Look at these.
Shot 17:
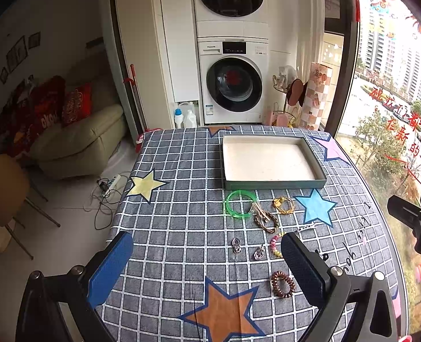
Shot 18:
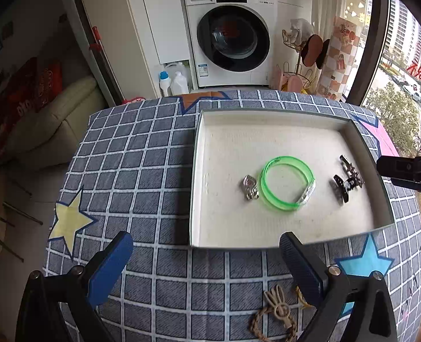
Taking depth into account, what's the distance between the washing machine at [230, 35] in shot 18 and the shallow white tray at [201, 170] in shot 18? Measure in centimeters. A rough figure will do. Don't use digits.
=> One hundred eight centimetres.
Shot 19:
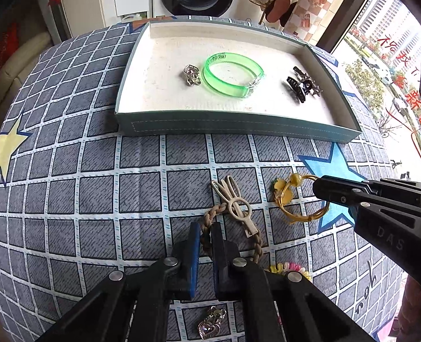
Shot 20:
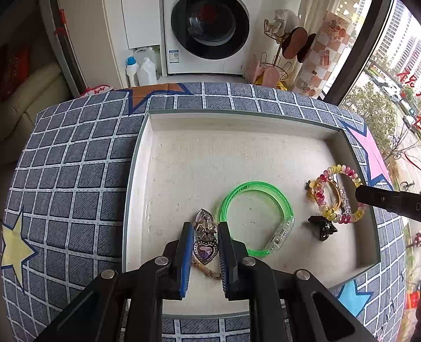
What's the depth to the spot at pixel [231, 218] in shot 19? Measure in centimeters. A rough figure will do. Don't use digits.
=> Fourteen centimetres.
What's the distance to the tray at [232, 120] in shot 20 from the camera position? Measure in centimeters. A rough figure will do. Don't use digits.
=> Twenty-two centimetres.
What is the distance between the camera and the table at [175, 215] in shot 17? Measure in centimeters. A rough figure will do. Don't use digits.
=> Forty centimetres.
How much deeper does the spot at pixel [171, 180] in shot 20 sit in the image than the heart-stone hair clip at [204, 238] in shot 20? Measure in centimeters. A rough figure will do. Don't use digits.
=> Four centimetres.
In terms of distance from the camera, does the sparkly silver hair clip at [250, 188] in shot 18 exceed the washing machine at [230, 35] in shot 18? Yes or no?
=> No.
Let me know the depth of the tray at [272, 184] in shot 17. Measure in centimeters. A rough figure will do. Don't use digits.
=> Forty-three centimetres.
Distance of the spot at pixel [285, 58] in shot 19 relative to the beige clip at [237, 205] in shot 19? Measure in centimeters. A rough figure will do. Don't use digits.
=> Twenty-eight centimetres.
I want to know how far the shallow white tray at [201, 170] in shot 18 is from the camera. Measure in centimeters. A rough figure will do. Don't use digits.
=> Twenty-five centimetres.
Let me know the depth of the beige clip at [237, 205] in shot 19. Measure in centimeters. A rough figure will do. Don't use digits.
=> Fourteen centimetres.
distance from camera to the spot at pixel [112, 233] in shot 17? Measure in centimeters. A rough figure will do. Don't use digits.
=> Thirty-six centimetres.
